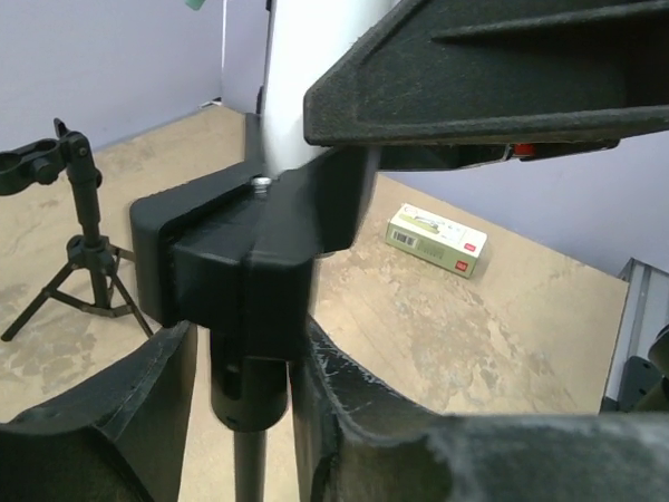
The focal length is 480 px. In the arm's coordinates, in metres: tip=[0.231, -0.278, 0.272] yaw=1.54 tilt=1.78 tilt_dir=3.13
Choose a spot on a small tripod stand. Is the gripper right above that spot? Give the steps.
Small tripod stand: pixel (23, 166)
Where the gripper would land: (244, 319)
Gap right in the picture ≈ -0.156 m
Gap up in the picture ≈ 0.189 m
Picture right, in the arm's axes = (cos(yaw), sin(yaw)) = (cos(1.54), sin(1.54)) = (0.031, 1.000)
Picture up, in the arm's axes = (-sin(yaw), cos(yaw)) = (-1.000, 0.031)
Move = gap right × picture right + gap up × picture up = -0.156 × (0.031, 1.000) + 0.189 × (-1.000, 0.031) = (-0.194, -0.150) m
Target = tip + move = (0.231, -0.278) + (-0.194, -0.150) = (0.037, -0.428) m
Distance to move = √((-0.194)² + (-0.150)²) = 0.245 m
Lined up (within 0.02 m)? 0.245 ≥ 0.02, so no
